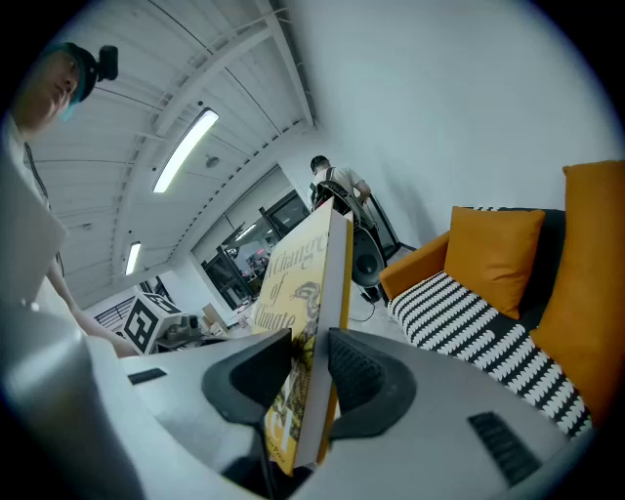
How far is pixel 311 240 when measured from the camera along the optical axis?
0.441 feet

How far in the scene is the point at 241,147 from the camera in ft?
6.651

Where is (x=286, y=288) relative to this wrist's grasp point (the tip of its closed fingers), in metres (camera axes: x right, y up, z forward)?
(-0.018, 0.017, 0.027)

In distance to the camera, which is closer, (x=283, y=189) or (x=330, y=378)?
(x=330, y=378)

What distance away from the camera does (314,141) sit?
2266 millimetres

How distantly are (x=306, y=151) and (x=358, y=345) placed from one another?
2.877 m

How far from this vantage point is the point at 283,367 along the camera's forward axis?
0.089m

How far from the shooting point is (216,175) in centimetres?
220.9

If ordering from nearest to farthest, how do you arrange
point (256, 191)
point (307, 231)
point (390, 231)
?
point (307, 231) < point (390, 231) < point (256, 191)

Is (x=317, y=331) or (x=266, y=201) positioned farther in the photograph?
(x=266, y=201)

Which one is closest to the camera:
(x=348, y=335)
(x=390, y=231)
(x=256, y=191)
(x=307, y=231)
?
(x=348, y=335)

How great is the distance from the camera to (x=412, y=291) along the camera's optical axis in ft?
2.338

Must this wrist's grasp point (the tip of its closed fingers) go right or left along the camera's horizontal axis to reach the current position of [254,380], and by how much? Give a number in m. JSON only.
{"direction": "left", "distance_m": 0.023}

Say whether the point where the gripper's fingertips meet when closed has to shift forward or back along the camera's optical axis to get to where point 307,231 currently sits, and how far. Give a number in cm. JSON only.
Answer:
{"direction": "forward", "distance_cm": 3.8}

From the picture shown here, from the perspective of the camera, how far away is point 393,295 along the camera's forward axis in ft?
2.664

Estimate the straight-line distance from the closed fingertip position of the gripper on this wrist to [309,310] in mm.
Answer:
8

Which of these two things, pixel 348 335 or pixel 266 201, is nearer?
pixel 348 335

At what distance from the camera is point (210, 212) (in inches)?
111.89

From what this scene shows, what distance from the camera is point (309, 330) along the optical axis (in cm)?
10.0

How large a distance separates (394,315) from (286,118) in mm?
2964

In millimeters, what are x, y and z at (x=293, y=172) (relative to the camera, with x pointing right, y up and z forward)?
(-356, 1376, 2445)

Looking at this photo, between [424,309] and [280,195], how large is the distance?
283.5 cm

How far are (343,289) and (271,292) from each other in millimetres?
76

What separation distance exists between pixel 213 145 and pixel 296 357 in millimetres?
2562

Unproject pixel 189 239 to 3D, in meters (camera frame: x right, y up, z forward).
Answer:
(-3.075, 0.243, 3.049)

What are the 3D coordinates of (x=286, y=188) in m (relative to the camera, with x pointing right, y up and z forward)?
(-0.521, 1.178, 2.728)

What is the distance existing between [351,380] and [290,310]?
71mm
